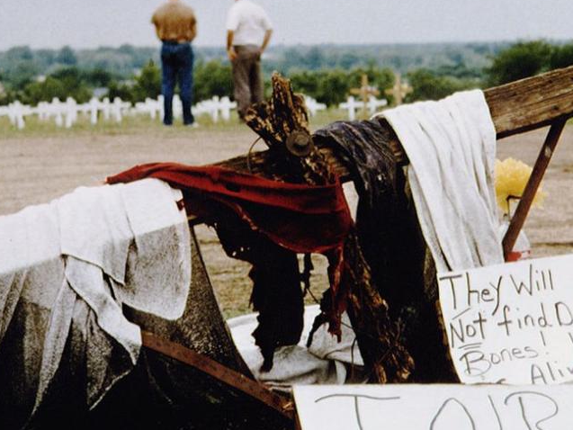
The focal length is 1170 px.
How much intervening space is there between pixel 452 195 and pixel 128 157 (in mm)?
9687

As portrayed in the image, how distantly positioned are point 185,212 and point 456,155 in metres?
0.99

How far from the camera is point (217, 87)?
2864cm

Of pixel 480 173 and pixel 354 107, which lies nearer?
pixel 480 173

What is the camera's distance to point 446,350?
4012 millimetres

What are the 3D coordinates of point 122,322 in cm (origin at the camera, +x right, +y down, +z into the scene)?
(-53, 35, 375)

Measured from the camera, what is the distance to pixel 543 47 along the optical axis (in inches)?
836

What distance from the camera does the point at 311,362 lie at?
4.43 m

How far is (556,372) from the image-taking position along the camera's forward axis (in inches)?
155

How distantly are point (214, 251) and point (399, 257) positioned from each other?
14.1 ft

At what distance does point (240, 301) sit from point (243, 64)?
8.99m

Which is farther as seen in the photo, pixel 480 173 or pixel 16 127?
pixel 16 127

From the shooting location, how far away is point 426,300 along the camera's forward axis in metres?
4.21

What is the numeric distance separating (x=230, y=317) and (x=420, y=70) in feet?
93.1

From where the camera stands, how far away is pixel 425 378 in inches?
168

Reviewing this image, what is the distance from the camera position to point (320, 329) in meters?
4.54

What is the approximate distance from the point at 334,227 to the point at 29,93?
36.1m

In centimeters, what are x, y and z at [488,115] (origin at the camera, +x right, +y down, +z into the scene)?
(72, -35, 417)

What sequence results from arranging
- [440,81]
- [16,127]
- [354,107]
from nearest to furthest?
[16,127] → [354,107] → [440,81]

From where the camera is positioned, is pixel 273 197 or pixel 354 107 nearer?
pixel 273 197

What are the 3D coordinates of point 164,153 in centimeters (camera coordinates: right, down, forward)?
(-143, -72, 1361)

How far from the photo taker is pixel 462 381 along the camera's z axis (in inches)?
151

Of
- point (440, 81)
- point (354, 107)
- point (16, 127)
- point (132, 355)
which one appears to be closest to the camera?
point (132, 355)
